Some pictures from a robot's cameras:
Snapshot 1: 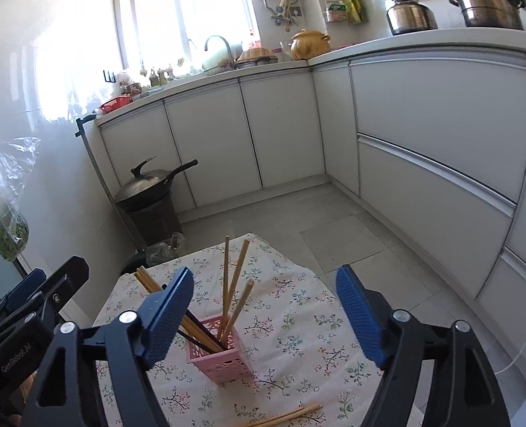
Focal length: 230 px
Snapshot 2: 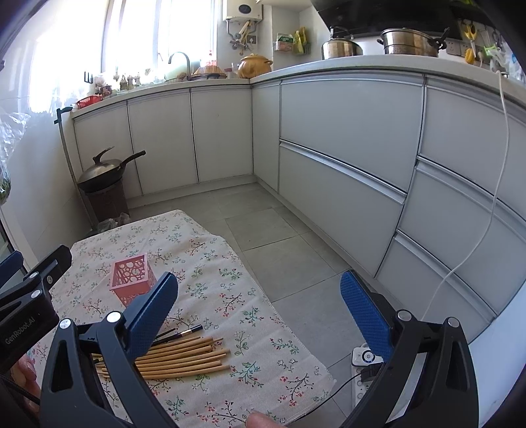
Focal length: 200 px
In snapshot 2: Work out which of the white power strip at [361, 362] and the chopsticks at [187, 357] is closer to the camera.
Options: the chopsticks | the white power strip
the chopsticks
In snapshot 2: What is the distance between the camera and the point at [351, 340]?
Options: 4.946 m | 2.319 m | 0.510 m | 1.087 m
0.510 m
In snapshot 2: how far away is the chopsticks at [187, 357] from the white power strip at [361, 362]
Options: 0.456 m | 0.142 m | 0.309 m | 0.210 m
0.456 m
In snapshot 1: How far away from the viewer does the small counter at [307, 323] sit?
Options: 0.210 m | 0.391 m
0.391 m
